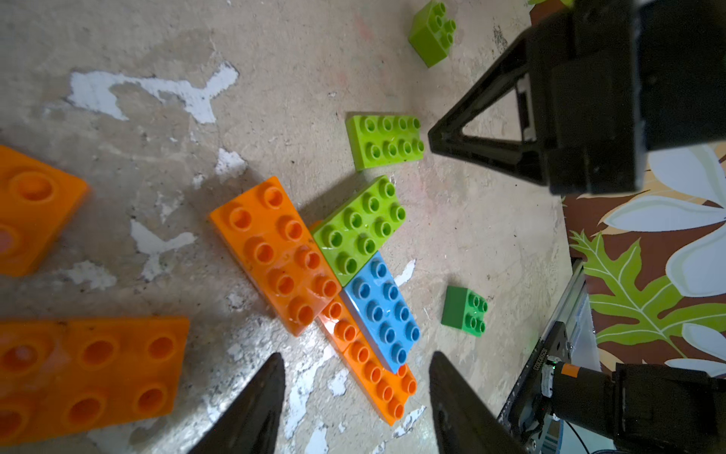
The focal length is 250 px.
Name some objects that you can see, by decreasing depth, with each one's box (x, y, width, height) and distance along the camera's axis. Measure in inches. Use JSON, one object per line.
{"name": "lime green toy brick", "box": [441, 286, 47, 51], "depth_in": 8.1}
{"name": "lime green toy brick", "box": [409, 0, 47, 67], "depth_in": 8.1}
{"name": "lime green toy brick", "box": [346, 115, 79, 56], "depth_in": 6.7}
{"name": "orange toy brick", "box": [318, 297, 99, 129], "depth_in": 6.3}
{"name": "blue toy brick", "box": [340, 252, 80, 121], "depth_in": 5.9}
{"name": "lime green toy brick", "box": [312, 176, 94, 110], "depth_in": 5.6}
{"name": "orange toy brick", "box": [210, 177, 131, 159], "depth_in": 4.4}

